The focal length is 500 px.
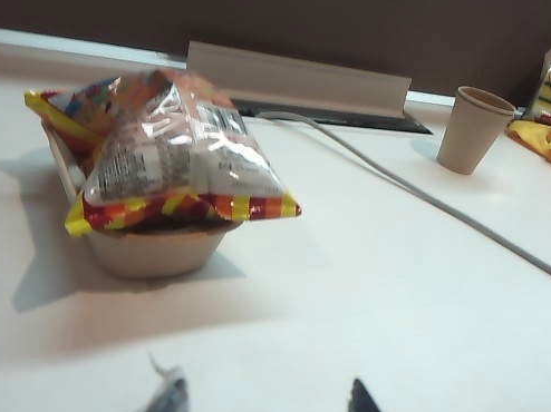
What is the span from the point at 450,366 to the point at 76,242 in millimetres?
276

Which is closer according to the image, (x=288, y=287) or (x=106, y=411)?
(x=106, y=411)

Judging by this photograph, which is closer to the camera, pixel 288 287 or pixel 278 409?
pixel 278 409

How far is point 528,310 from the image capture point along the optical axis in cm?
43.4

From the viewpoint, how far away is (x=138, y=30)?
656mm

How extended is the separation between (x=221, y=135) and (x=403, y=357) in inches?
7.69

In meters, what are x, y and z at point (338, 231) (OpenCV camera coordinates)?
(0.059, 0.023, 0.467)

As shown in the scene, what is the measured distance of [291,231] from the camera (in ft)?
1.467

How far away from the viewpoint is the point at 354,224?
1.589 ft

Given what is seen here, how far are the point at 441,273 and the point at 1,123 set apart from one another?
1.372 feet

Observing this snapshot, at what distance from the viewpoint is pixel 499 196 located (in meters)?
0.636

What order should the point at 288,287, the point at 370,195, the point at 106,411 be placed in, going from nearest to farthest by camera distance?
1. the point at 106,411
2. the point at 288,287
3. the point at 370,195

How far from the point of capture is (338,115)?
0.737 meters

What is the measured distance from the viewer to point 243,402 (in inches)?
11.35

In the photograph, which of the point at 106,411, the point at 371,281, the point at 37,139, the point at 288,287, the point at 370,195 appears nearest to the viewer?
the point at 106,411

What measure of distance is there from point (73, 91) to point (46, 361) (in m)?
0.192

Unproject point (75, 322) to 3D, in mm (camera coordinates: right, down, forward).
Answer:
(-116, 68, 308)

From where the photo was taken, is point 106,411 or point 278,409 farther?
point 278,409

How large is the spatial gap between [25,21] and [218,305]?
45.9 centimetres

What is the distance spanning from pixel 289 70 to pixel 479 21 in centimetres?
35.6

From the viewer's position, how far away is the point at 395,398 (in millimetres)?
316

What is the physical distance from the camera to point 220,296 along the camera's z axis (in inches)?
13.96

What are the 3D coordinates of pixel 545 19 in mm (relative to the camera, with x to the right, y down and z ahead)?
(483, -334, 867)
